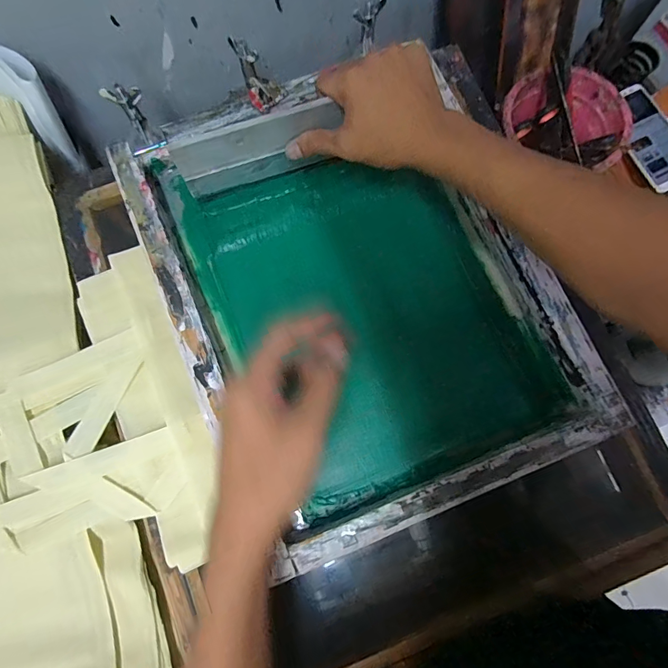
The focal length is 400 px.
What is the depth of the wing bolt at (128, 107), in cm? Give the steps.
Endpoints: (102, 87), (152, 143)
Real span ≈ 7.5 cm
Span in pixels = √((152 - 102)² + (143 - 87)²) = 75 px
Depth = focal length · real span / span in pixels = 400 · 7.5 / 75 = 40.0 cm
